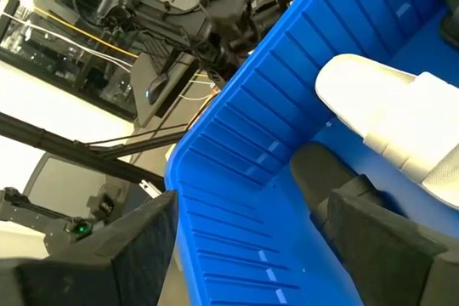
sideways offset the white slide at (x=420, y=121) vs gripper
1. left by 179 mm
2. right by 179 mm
2
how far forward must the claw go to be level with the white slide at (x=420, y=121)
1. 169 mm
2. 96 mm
1
